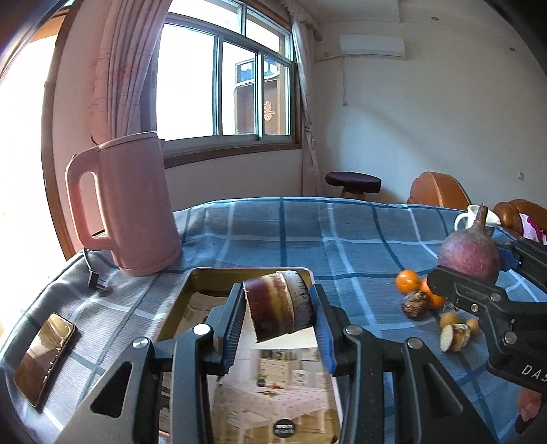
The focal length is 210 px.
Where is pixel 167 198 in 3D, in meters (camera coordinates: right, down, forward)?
(-0.191, -0.065, 0.334)

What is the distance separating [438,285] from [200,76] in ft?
5.321

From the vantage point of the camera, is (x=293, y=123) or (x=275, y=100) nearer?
(x=275, y=100)

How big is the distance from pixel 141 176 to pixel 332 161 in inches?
102.46

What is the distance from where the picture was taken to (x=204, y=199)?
1.320m

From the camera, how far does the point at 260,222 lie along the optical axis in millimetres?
417

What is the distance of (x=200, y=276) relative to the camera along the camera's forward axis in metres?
0.253

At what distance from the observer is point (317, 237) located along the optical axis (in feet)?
1.306

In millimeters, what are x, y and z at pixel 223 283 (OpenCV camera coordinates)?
(-68, 63, 261)

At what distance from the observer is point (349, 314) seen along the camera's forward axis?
235 mm

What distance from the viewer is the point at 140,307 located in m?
0.231

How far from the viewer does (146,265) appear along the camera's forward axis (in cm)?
30.2

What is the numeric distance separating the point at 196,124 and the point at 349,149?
74.25 inches

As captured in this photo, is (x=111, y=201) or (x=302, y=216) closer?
(x=111, y=201)

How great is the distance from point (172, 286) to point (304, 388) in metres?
0.232

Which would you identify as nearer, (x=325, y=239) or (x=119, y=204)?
(x=119, y=204)

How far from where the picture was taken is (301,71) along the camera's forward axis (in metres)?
1.801
